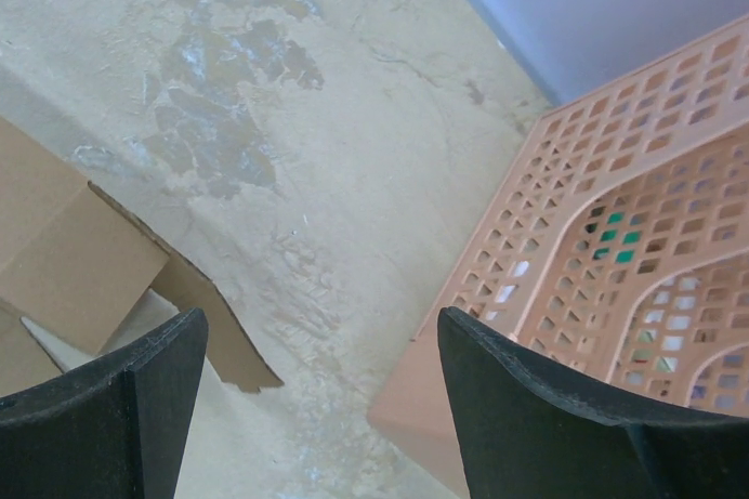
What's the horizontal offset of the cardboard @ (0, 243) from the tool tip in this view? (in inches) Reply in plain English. The horizontal offset in the image from the tool tip to the cardboard @ (0, 243) is 3.9 in to the left.
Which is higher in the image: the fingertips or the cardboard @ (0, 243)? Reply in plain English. The cardboard @ (0, 243) is higher in the image.
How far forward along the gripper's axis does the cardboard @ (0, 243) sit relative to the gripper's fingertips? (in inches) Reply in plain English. Moving straight along its axis, the tool tip reaches the level of the cardboard @ (0, 243) after 0.6 in.
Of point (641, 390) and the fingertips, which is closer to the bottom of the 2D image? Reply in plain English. Point (641, 390) is nearer the bottom of the 2D image than the fingertips.
